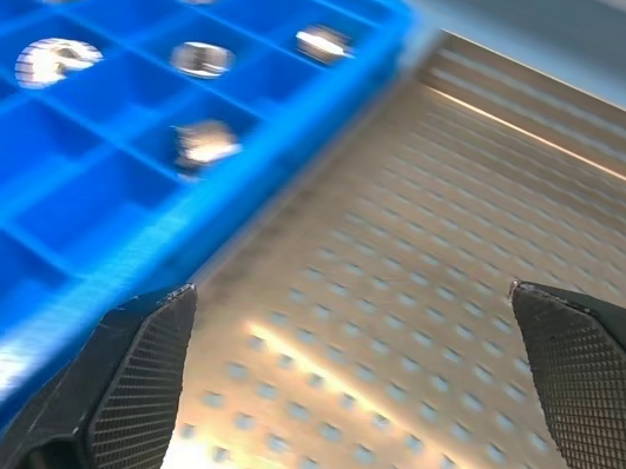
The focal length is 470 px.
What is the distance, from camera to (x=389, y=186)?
290mm

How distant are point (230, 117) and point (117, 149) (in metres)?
0.06

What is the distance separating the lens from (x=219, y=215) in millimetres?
201

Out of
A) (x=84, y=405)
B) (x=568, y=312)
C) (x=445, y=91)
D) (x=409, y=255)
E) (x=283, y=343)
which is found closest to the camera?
(x=84, y=405)

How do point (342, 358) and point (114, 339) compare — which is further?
point (342, 358)

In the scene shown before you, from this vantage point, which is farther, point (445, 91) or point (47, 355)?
point (445, 91)

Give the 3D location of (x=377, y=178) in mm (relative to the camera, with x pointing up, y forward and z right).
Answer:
(35, 292, 40)

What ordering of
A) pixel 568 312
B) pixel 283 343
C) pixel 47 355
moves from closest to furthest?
pixel 568 312 < pixel 47 355 < pixel 283 343

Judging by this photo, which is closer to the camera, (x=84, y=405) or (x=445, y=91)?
(x=84, y=405)

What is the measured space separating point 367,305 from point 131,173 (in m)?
0.13

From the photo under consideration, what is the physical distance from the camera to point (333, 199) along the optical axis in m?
0.27

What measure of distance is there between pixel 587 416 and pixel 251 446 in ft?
0.45

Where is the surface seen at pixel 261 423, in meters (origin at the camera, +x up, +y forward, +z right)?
(-0.077, 0.188, -0.021)

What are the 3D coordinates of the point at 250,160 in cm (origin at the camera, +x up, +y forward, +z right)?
(3.3, 21.1, -2.8)

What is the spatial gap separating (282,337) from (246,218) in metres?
0.06

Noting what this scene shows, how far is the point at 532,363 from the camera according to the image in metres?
0.10

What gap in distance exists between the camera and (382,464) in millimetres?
188

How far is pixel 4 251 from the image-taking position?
7.16 inches

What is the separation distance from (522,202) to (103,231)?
25.4cm

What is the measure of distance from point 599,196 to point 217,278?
267 millimetres

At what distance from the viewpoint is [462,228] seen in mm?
284

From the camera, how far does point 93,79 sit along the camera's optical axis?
24.9 cm

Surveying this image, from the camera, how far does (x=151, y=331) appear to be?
0.07m
